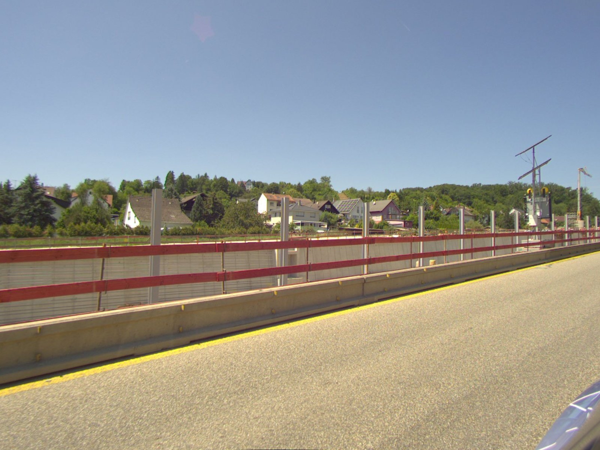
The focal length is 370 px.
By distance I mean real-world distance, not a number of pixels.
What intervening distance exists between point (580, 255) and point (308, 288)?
28.0 metres

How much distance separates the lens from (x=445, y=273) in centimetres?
949

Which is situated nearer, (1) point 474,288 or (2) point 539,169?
(1) point 474,288

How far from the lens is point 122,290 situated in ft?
97.3

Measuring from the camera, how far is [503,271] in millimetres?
11973

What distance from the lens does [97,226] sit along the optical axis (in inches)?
1931

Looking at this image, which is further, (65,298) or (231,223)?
(231,223)

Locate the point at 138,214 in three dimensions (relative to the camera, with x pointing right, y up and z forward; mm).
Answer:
(-28463, 1745, 64220)

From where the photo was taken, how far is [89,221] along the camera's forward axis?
5908cm

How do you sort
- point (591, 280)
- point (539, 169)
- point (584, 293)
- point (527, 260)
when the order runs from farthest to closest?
point (539, 169), point (527, 260), point (591, 280), point (584, 293)

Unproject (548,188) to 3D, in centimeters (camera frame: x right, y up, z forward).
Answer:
(1435, 204, 2232)

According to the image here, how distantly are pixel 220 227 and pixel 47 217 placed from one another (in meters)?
28.5

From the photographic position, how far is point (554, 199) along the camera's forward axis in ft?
73.1

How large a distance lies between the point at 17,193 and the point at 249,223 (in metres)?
39.4

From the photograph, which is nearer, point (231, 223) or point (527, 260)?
point (527, 260)

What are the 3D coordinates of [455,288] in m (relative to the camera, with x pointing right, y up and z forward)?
(3.59, -1.42, 8.87)

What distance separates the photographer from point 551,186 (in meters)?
22.4

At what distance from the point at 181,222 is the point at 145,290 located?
36.0 metres

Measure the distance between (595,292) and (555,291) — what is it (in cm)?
87

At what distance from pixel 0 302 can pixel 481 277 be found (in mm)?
29022

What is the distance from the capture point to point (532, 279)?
10436mm

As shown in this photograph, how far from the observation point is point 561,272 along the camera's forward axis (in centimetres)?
1187

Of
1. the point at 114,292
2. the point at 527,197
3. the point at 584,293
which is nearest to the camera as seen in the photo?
the point at 584,293
